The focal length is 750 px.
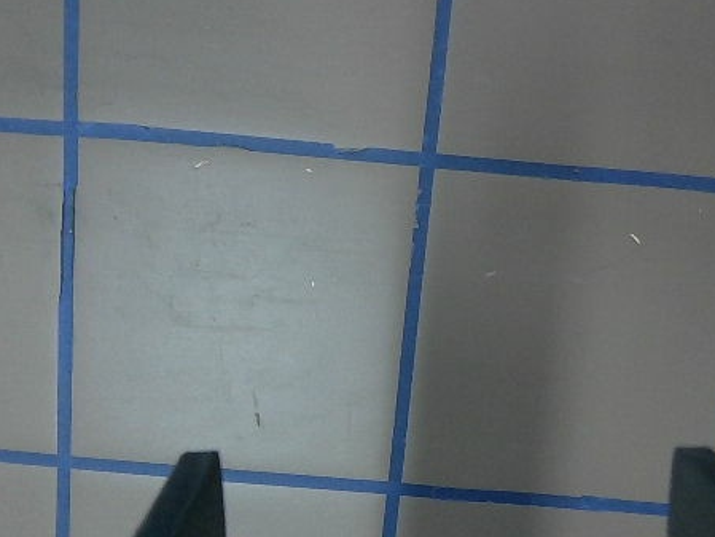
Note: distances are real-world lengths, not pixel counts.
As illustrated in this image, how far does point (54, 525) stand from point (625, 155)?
0.489m

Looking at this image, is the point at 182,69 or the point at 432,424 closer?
the point at 182,69

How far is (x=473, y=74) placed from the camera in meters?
0.492

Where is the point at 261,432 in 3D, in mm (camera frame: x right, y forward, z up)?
(-69, 541, -119)

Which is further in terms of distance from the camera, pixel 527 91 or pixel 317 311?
pixel 317 311

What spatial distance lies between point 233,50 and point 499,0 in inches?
6.95

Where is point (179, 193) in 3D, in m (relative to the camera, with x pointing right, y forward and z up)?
(-0.121, 0.514, 0.051)

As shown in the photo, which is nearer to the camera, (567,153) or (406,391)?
(567,153)

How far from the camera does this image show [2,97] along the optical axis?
0.507 metres

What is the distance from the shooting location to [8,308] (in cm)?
53.2

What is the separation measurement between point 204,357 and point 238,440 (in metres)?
0.066

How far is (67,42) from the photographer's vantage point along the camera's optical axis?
1.639ft

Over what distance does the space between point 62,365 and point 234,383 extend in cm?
12.2

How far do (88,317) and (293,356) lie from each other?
146 millimetres

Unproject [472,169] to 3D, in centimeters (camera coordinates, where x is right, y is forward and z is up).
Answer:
(7.8, 50.3, 6.7)

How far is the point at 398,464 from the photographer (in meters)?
0.541

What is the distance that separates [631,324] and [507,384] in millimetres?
97

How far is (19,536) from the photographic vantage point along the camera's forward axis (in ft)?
1.843

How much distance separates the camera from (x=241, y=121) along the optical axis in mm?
504

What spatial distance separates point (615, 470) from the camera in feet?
1.757

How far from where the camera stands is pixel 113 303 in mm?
529
